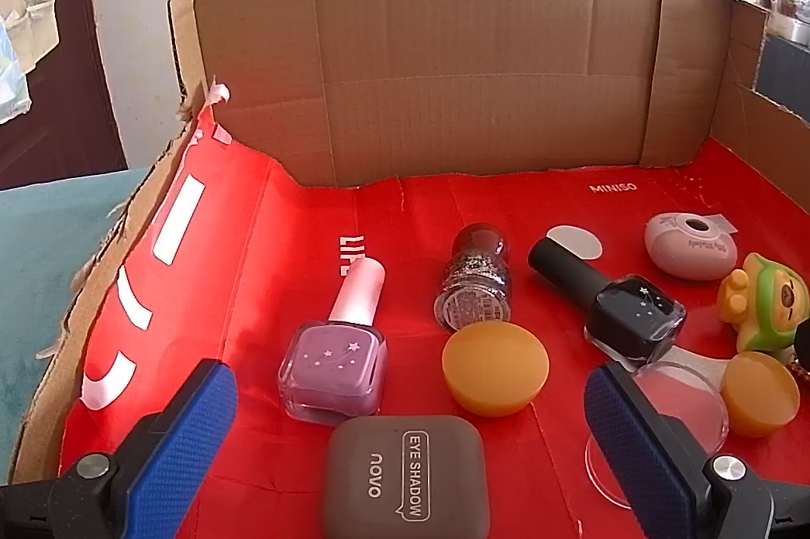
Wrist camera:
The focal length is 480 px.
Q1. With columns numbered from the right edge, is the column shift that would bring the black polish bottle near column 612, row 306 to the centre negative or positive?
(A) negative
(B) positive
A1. B

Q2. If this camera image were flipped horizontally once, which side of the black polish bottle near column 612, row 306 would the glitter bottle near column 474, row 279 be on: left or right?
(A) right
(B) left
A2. A

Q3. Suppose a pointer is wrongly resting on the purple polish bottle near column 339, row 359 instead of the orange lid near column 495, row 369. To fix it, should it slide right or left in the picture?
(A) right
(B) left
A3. A

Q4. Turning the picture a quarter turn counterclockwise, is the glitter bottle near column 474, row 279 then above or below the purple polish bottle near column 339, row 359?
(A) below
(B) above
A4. B

